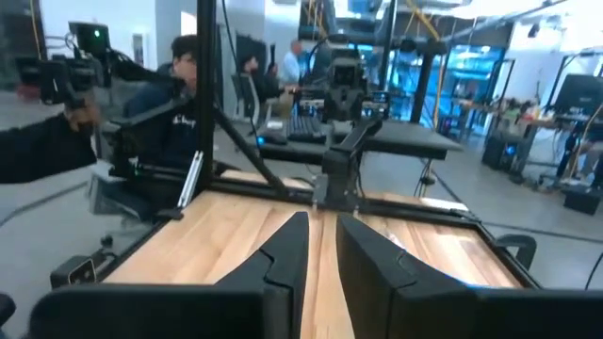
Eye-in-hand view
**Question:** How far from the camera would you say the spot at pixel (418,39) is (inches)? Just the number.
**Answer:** 49.0

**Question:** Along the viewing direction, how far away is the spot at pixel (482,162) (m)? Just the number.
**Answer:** 4.749

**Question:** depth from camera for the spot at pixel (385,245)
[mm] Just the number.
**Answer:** 78

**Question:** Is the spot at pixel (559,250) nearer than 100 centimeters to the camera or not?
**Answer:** No

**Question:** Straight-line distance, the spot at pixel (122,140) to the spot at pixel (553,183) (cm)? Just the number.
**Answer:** 482.9

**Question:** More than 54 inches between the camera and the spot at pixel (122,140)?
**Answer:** No

